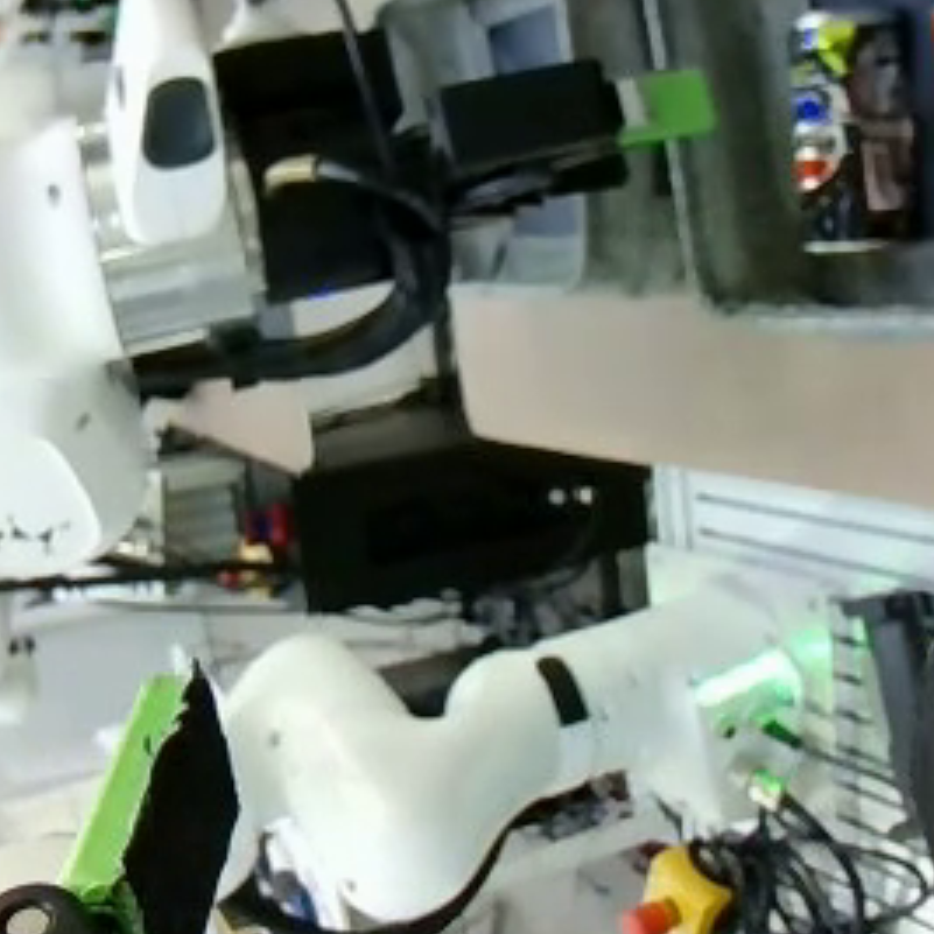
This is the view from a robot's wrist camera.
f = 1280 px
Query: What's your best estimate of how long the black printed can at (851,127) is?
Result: Around 4.4 in.
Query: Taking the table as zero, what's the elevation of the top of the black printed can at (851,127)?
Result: Around 2.1 in.
